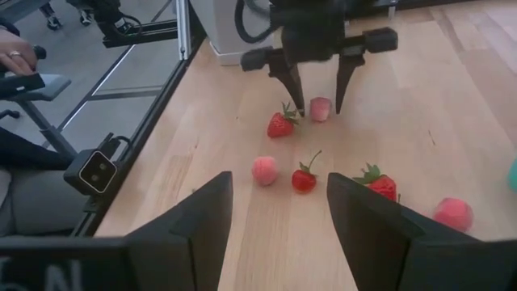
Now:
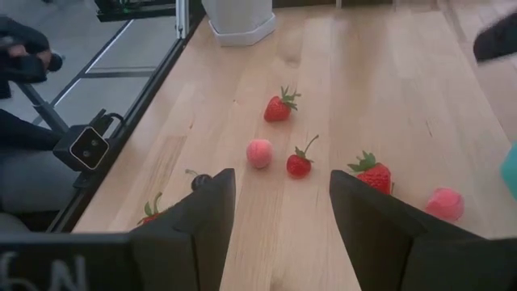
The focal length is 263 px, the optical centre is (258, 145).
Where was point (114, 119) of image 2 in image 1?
[121, 142]
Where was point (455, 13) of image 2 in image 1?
[449, 22]
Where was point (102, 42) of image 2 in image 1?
[107, 65]
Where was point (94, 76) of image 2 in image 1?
[101, 98]
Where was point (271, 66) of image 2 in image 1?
[272, 83]
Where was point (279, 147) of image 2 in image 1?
[283, 163]
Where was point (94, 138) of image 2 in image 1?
[103, 162]
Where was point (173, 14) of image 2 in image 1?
[175, 36]
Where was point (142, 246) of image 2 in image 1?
on the gripper
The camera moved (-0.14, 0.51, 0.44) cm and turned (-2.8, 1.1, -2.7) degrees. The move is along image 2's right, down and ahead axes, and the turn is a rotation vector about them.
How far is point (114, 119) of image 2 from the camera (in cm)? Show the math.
In image 1: (121, 142)
Lens distortion: small
Without the rotation = (121, 142) rotated by (2.8, -1.1, 2.7) degrees = (115, 122)
Disparity in y = 122 - 119 = 3 px, too small to triangulate
Depth by eye ≈ 38.6 cm
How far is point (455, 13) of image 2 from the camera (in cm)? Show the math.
In image 1: (449, 22)
Lens distortion: small
Without the rotation = (449, 22) rotated by (2.8, -1.1, 2.7) degrees = (452, 17)
Disparity in y = 17 - 13 = 4 px, too small to triangulate
Depth by eye ≈ 45.2 cm
